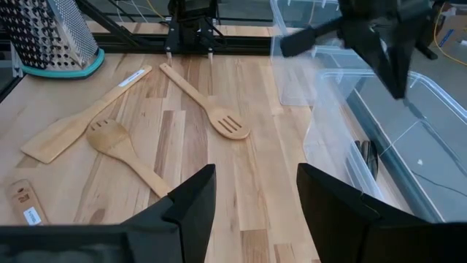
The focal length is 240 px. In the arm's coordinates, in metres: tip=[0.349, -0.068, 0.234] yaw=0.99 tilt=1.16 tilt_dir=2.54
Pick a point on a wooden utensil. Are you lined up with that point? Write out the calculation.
Wooden utensil: at (55, 138)
Where the gripper would land if it went straight down: below the image
Gap right in the image ≈ -0.319 m
Gap up in the image ≈ 0.218 m
Image right, in the arm's axes = (cos(yaw), sin(yaw)) = (cos(0.99), sin(0.99)) = (0.549, 0.836)
Image up, in the arm's axes = (-sin(yaw), cos(yaw)) = (-0.836, 0.549)
Move = gap right · image right + gap up · image up = -0.319 · (0.549, 0.836) + 0.218 · (-0.836, 0.549) = (-0.357, -0.147) m
Target = tip + move = (0.349, -0.068) + (-0.357, -0.147) = (-0.008, -0.215) m
Distance to move = √((-0.357)² + (-0.147)²) = 0.386 m
Lined up (within 0.02 m)? 0.386 ≥ 0.02, so no
